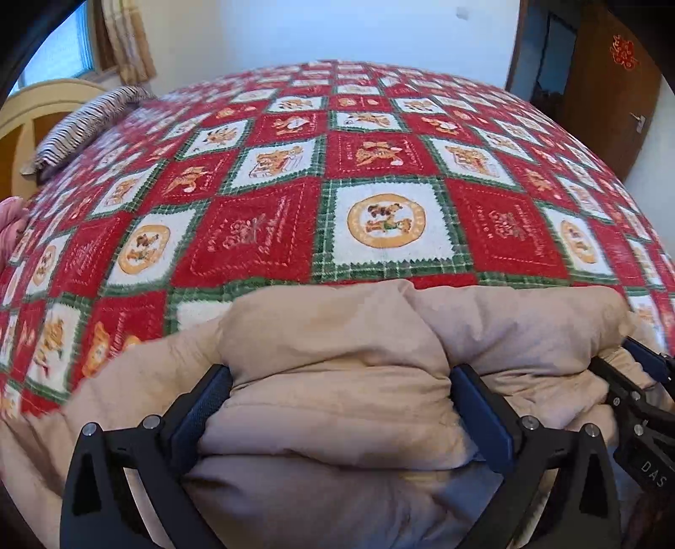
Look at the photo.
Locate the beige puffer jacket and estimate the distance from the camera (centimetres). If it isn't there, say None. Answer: x=329, y=351, 8.8 cm
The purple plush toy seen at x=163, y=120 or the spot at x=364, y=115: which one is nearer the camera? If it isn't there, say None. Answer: None
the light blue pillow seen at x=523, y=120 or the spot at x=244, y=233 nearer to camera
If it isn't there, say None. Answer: None
